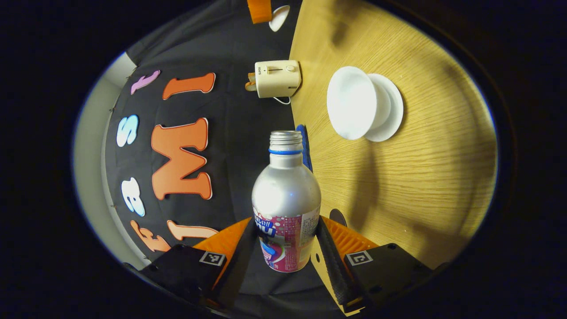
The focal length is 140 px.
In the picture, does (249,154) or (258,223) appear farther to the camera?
(249,154)

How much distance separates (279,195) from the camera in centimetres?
9.4

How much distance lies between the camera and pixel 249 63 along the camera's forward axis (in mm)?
443

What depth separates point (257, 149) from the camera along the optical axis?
551 millimetres

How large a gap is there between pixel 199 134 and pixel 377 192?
586 mm

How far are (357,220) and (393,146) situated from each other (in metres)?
0.141

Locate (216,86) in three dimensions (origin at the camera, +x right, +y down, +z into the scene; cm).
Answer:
(-27.6, -34.8, 45.7)

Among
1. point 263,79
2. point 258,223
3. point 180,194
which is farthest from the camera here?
point 180,194

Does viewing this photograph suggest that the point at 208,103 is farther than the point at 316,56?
Yes

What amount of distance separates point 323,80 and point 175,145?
575 millimetres

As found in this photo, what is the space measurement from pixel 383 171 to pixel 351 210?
105 millimetres

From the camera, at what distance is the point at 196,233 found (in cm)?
41.4

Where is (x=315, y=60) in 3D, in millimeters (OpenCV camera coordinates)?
(77, -278, 252)

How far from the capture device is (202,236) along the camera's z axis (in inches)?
16.44

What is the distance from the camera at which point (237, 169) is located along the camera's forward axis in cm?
51.3

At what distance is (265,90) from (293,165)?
1.355 ft

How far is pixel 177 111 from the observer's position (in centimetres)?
45.0

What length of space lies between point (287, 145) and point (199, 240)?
599mm

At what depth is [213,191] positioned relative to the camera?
0.472m

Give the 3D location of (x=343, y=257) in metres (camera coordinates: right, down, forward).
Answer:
(0.038, 0.070, 0.065)

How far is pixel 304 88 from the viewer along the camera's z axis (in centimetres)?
37.2

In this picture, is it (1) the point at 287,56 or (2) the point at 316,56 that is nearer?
(2) the point at 316,56

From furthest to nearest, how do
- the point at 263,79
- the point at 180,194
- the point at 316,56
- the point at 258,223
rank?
the point at 180,194 → the point at 263,79 → the point at 316,56 → the point at 258,223
